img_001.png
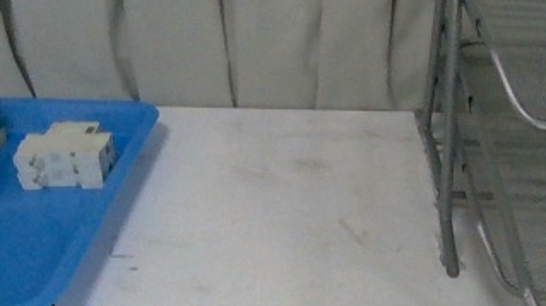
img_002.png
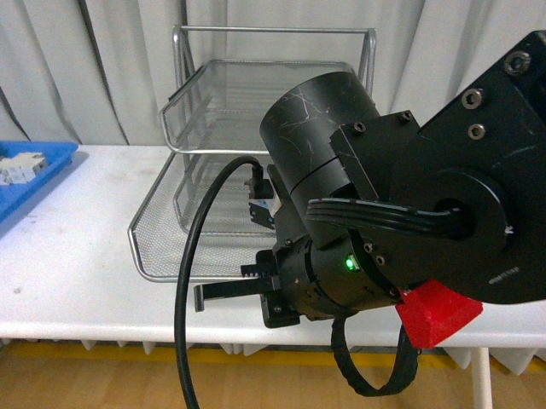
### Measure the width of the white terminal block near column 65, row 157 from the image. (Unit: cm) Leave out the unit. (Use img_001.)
8.8

